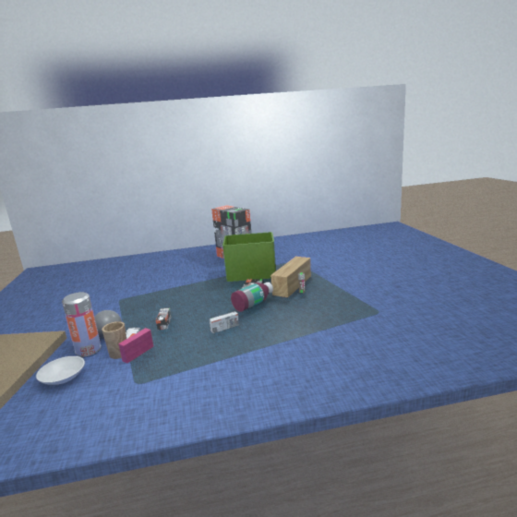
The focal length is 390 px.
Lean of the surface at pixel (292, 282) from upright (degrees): 0
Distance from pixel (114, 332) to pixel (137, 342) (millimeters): 52
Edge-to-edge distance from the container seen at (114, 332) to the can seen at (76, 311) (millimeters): 27
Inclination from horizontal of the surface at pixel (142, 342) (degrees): 90
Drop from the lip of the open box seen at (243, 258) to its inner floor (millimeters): 110
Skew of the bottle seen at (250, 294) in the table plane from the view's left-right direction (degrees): 44
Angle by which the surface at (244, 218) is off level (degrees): 90
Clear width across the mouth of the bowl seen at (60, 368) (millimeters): 82
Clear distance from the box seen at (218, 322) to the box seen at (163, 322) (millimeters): 110
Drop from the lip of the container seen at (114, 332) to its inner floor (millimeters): 63
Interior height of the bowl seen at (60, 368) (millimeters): 18
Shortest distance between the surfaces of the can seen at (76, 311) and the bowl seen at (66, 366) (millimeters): 27
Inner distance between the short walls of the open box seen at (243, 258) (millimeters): 145
